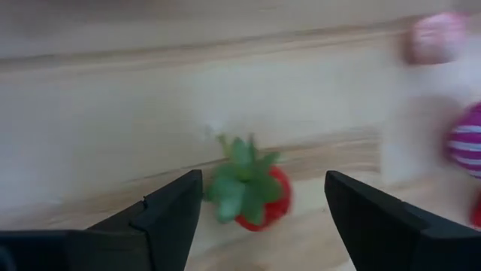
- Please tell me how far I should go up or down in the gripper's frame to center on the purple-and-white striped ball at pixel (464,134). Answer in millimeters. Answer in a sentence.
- Seen from the wrist camera, the purple-and-white striped ball at pixel (464,134) sits off the gripper axis vertically, at 4 millimeters up.
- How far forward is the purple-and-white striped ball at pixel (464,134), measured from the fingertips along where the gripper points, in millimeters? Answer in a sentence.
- The forward distance from the fingertips along the approach axis to the purple-and-white striped ball at pixel (464,134) is 51 millimeters.
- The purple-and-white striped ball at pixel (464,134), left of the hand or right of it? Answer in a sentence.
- With the gripper as reference, the purple-and-white striped ball at pixel (464,134) sits to the right.
